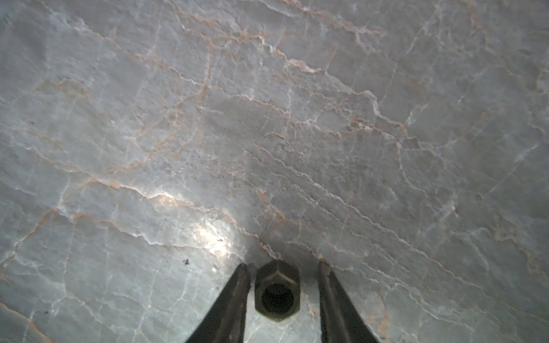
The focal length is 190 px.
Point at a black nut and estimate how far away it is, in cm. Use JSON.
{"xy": [277, 280], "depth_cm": 8.5}
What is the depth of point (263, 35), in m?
0.086
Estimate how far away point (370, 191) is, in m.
0.092
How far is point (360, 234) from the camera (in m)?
0.095
